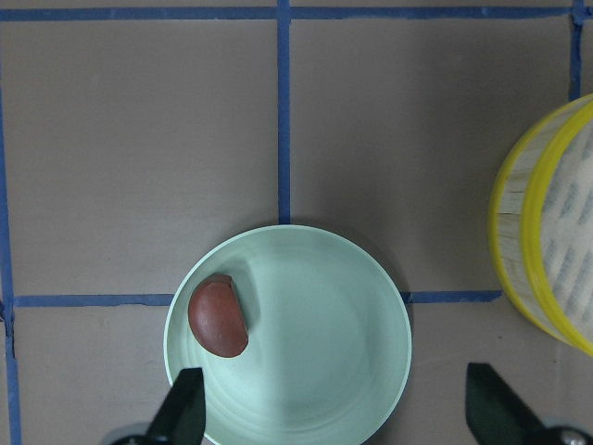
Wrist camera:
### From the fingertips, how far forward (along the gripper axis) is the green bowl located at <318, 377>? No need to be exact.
20 centimetres

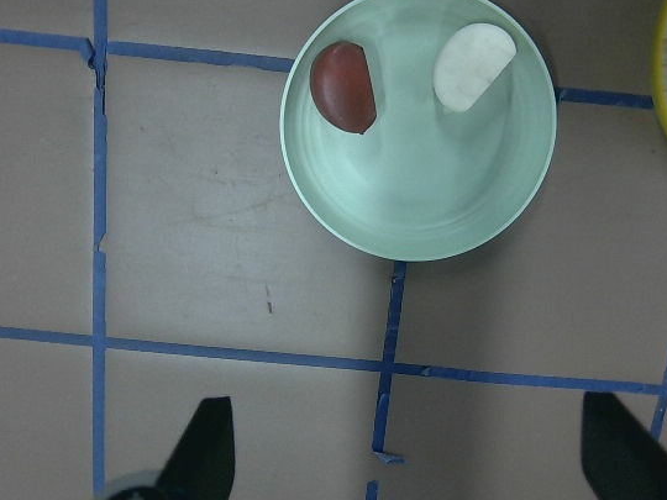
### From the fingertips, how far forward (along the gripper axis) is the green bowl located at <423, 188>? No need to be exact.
29 centimetres

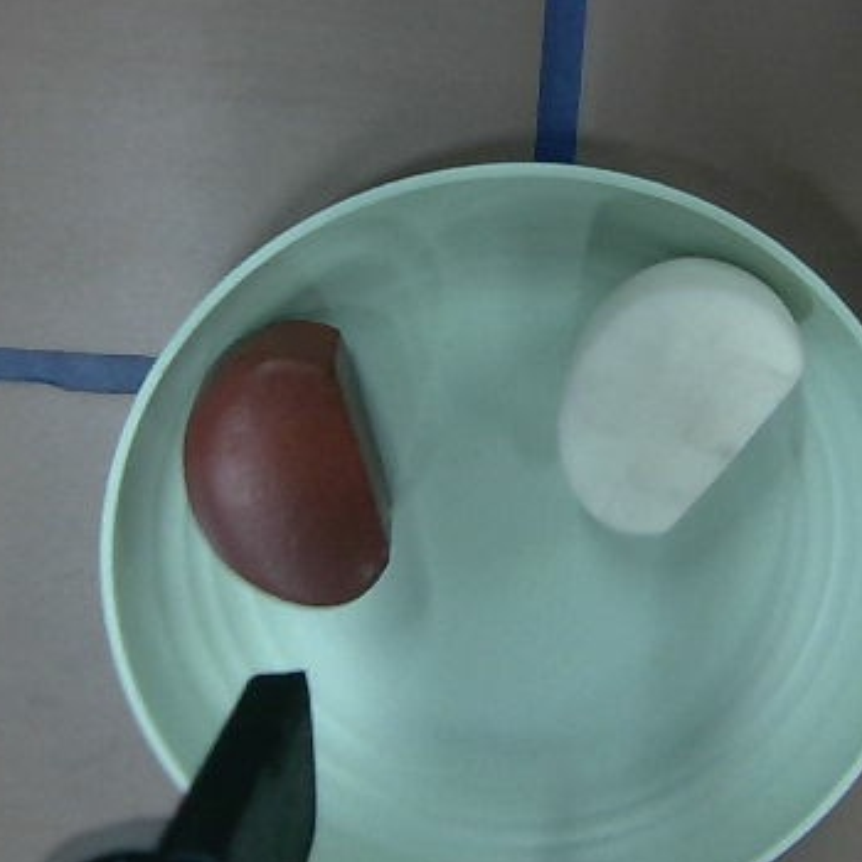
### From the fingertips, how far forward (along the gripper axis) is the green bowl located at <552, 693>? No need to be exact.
14 centimetres

